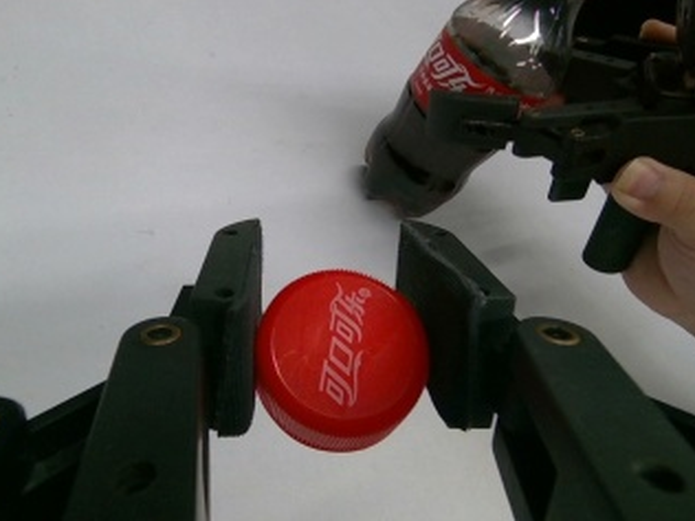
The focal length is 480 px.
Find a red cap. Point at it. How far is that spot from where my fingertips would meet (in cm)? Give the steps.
Where the fingertips would meet: at (337, 289), depth: about 11.4 cm
Red cap: at (342, 359), depth: about 8.4 cm
Forward = object depth - fingertip depth = 8.4 - 11.4 = -3.0 cm
Right of the fingertips: about -0.2 cm
Down from the fingertips: about 1.0 cm
Total distance = sqrt(forward^2 + right^2 + down^2) = sqrt((-3.0)^2 + (-0.2)^2 + 1.0^2) = 3.2 cm
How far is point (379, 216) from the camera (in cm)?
29.7
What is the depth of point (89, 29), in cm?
26.0
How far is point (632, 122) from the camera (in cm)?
18.4
